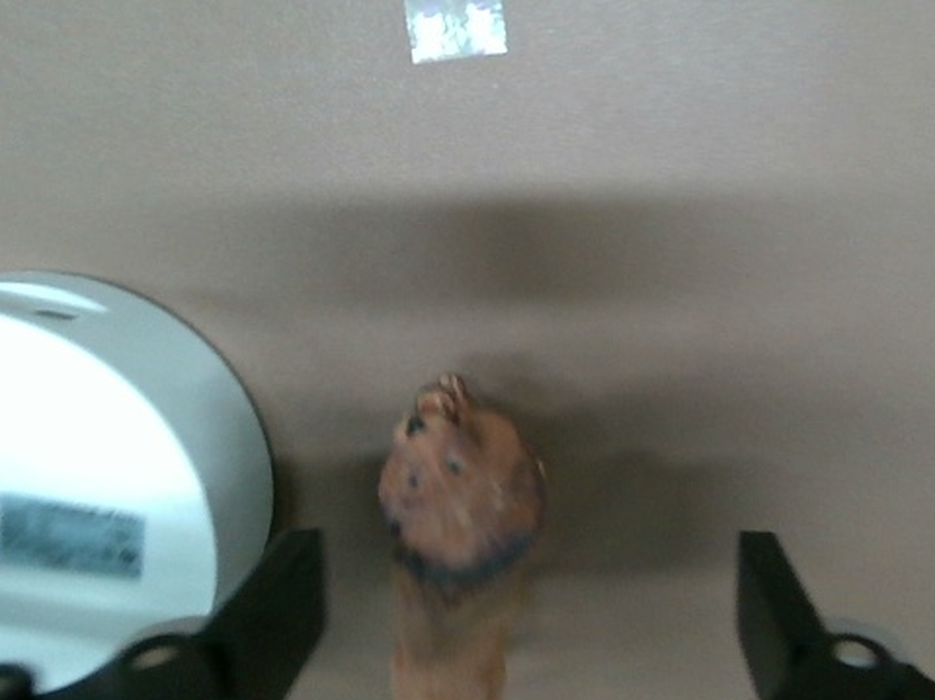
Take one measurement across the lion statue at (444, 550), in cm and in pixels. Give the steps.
Real span ≈ 2.6 cm
Opposite edges: (393, 550), (531, 550)
Span in pixels = 531 - 393 = 138 px
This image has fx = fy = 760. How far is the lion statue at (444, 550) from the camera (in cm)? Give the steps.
Distance from the camera = focal length × real span / span in pixels = 760 × 2.6 / 138 = 14.3 cm
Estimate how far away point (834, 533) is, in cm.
21.9
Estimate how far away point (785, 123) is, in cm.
19.7
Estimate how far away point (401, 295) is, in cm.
20.0
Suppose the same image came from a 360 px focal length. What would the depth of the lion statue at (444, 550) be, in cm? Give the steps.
Distance from the camera = focal length × real span / span in pixels = 360 × 2.6 / 138 = 6.8 cm
